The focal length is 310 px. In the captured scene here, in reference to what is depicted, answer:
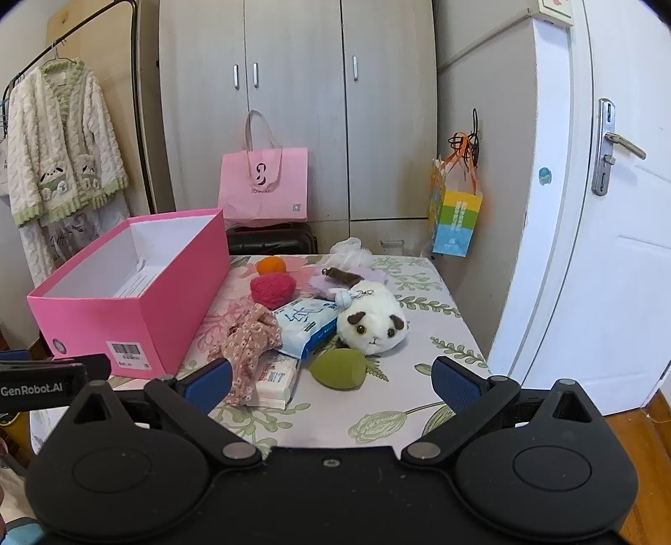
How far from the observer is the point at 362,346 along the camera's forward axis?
0.320 m

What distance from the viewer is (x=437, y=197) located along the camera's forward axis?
0.838 metres

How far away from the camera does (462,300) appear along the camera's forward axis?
918 millimetres

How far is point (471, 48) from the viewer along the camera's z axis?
0.644 m

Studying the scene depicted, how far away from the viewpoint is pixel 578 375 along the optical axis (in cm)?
71.4

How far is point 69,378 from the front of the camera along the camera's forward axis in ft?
0.376

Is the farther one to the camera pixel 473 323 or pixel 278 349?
pixel 473 323

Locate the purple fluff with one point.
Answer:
(365, 275)

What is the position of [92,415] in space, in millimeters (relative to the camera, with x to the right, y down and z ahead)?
(-67, 35, 64)

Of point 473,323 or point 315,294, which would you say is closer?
point 315,294

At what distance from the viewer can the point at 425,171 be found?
110.8cm

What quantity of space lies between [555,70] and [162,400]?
2.387ft

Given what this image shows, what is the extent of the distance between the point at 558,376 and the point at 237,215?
115.3cm

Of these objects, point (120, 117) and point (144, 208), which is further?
point (144, 208)

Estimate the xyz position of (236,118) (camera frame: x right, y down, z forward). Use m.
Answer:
(-0.341, -0.628, 0.975)

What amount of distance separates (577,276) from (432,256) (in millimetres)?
651

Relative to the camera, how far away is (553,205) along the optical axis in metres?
0.511

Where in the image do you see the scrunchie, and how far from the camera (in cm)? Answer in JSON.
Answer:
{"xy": [252, 336], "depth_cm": 27.5}

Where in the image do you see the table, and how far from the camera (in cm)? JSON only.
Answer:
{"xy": [378, 419], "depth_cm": 26.6}

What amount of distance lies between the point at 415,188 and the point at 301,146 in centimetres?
46.2
